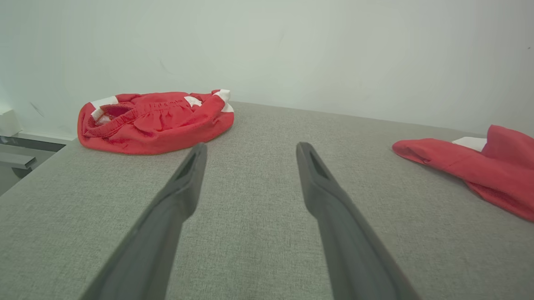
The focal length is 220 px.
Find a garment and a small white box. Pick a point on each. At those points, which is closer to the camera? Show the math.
Garment: at (149, 124), depth: about 30.4 cm
Small white box: at (9, 123), depth: about 71.4 cm
Compare the depths: 30.4 < 71.4
Closer to the camera: garment
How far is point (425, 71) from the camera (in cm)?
58.7
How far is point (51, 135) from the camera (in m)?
0.759
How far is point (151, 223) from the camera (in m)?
0.067
